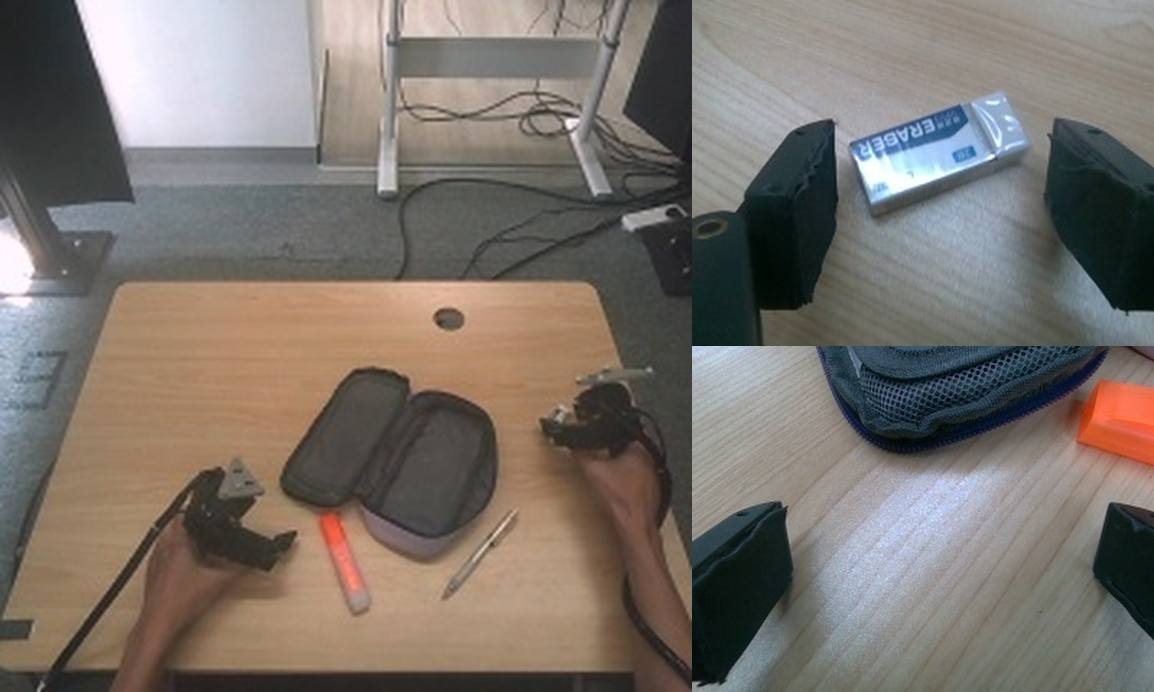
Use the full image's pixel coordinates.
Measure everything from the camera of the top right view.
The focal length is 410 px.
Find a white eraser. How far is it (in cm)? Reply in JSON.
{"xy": [936, 149], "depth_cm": 10.4}
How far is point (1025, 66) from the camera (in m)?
0.124
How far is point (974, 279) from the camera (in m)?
0.100
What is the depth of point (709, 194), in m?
0.110
